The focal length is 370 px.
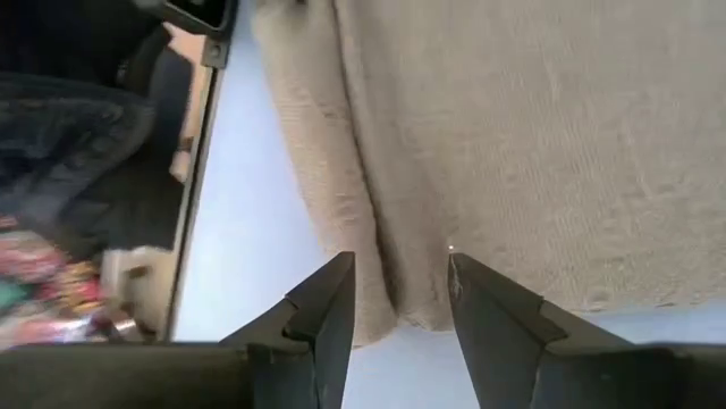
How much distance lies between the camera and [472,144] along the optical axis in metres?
0.190

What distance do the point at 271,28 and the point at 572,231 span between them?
19.8 centimetres

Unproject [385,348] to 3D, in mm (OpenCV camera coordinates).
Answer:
(13, 82, 210)

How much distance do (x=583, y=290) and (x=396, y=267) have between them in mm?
89

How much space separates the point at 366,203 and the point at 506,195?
0.072 meters

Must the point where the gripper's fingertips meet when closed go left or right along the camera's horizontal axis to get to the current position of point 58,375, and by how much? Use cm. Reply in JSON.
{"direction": "left", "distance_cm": 3.9}

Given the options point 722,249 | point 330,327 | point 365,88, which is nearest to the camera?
point 330,327

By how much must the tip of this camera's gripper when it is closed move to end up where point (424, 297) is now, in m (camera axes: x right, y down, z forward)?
(0.022, 0.029, 0.083)

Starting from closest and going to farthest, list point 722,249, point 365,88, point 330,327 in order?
1. point 330,327
2. point 722,249
3. point 365,88

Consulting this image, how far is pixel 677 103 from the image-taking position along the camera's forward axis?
157 millimetres

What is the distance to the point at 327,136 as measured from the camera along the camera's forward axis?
203 mm

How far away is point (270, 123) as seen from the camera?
235 mm

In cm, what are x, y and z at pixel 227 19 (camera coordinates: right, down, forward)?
(-8.9, -12.3, 24.0)

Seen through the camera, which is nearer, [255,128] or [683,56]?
[683,56]

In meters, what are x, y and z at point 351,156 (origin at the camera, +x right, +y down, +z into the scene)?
(-0.006, -0.028, 0.203)

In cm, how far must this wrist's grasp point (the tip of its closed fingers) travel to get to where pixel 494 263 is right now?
9.5

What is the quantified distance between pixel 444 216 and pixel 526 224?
0.133ft

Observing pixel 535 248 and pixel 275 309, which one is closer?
pixel 275 309

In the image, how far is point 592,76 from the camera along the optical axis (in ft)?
0.550

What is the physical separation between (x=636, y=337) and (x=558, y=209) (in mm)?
65

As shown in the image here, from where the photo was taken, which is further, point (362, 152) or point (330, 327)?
point (362, 152)

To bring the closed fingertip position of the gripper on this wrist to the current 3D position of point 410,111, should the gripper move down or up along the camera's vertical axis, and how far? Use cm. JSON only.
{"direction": "up", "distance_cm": 7.0}

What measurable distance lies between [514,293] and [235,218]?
20.6cm

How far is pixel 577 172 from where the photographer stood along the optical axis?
17.1 cm

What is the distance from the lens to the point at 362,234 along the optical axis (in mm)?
196

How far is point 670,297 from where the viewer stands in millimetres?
156

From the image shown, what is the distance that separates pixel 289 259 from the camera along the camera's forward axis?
231 mm
